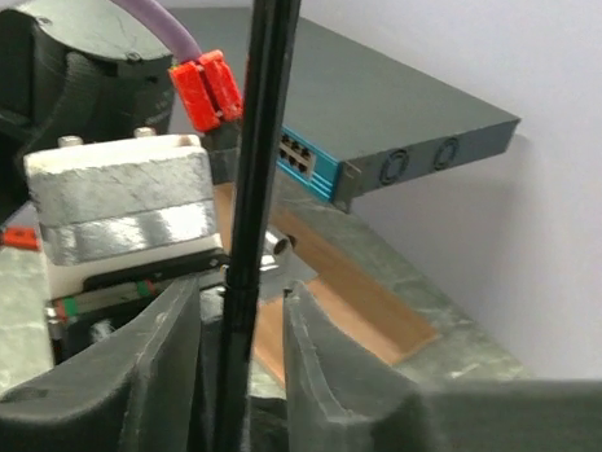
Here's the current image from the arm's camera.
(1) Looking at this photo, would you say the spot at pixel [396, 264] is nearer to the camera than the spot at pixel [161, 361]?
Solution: no
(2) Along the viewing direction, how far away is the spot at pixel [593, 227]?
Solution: 62.0 centimeters
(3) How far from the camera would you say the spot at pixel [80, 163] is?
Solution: 14.7 centimeters
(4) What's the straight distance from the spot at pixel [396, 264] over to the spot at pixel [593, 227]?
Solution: 31.3 centimeters
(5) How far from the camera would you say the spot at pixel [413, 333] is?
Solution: 76.1 centimeters
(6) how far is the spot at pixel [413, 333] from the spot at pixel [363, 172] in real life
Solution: 34.2 centimeters
